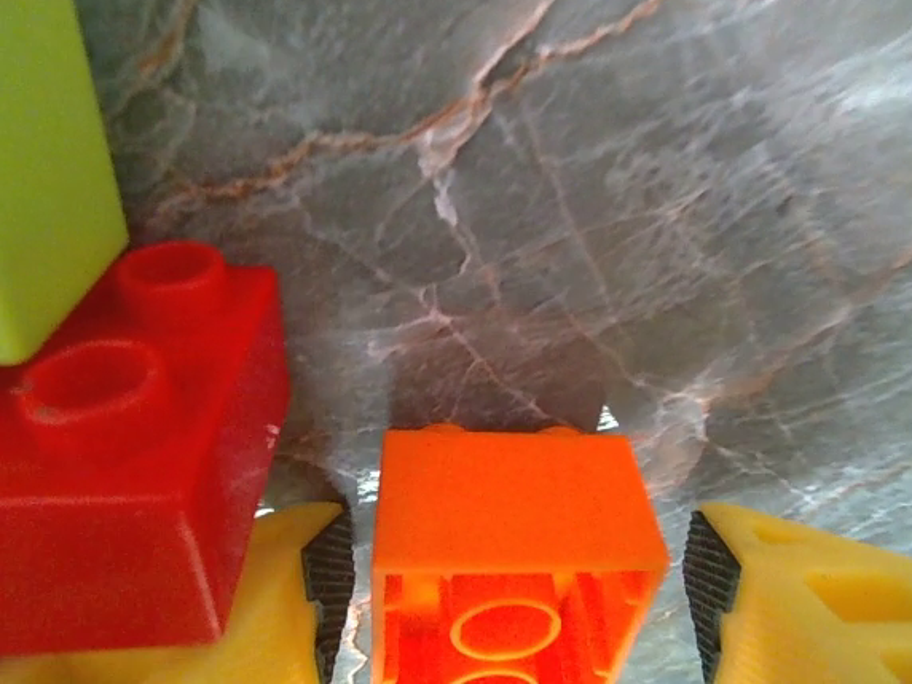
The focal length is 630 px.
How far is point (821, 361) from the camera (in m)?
0.085
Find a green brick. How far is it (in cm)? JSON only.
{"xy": [48, 142], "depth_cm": 4.7}
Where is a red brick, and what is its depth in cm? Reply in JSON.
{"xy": [128, 461], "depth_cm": 4.4}
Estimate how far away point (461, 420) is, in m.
0.084
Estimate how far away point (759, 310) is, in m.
0.079
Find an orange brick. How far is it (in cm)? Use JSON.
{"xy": [518, 533], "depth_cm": 7.0}
